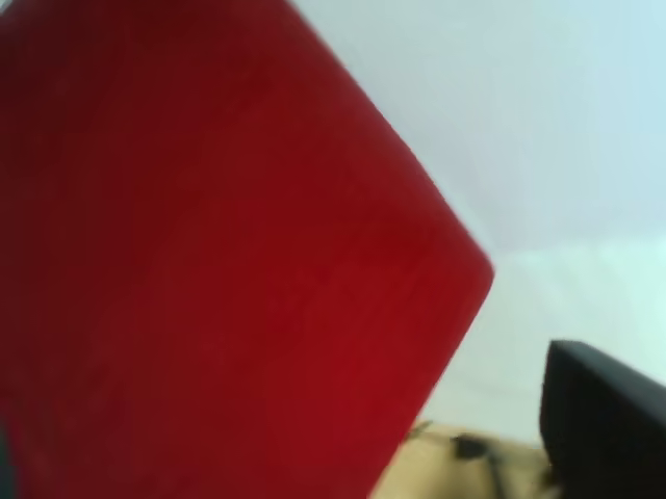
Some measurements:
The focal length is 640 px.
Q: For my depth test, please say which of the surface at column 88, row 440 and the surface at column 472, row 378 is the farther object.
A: the surface at column 472, row 378
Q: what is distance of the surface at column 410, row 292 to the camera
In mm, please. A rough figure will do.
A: 593 mm
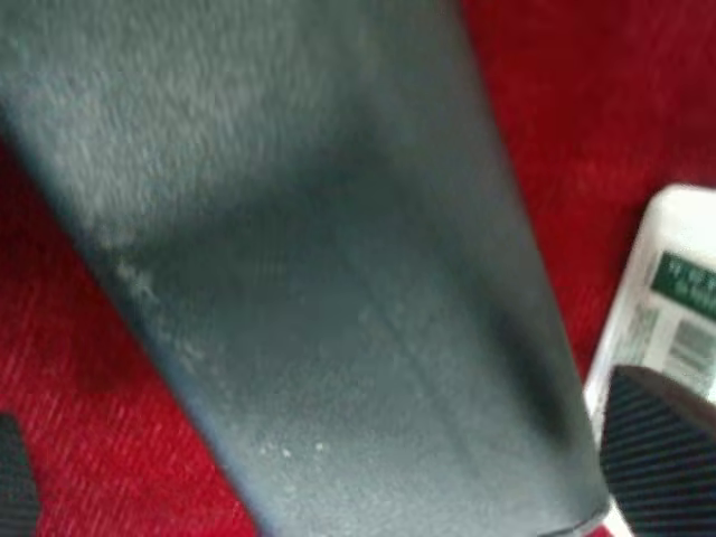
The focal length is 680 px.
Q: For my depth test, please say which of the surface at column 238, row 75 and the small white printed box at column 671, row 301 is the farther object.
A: the small white printed box at column 671, row 301
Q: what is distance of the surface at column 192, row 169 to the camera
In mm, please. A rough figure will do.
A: 106 mm
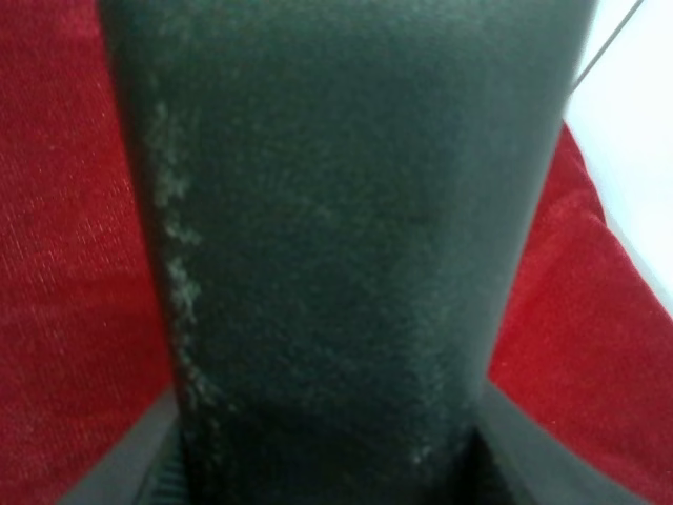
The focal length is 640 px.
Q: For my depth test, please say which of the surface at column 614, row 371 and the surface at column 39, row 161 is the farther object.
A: the surface at column 614, row 371
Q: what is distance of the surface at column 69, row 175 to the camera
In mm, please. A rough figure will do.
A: 215 mm
